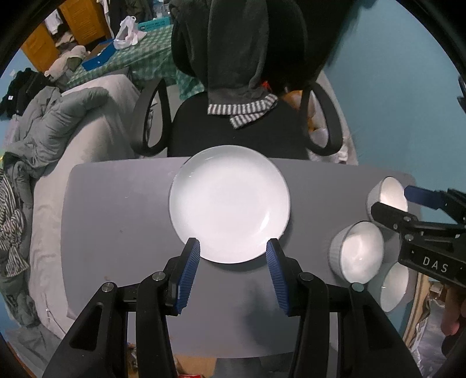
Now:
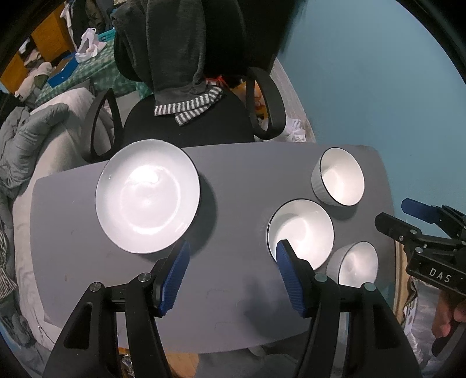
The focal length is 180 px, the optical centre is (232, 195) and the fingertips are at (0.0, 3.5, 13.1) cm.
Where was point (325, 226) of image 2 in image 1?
[377, 247]
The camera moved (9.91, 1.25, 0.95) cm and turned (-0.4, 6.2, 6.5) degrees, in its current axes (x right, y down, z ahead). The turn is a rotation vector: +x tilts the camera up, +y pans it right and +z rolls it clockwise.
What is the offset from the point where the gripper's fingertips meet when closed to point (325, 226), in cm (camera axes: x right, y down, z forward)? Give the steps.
Same point in image 1: (377, 247)
Lens distortion: too large to triangulate
Depth: about 25.7 cm
Right of the camera: about 14.9 cm
Down from the camera: about 5.0 cm
Offset = (right, down, depth) - fingertips = (14.9, 5.0, 25.7) - (0.0, 3.5, 13.1) = (14.9, 1.5, 12.6) cm
Between the fingers? no
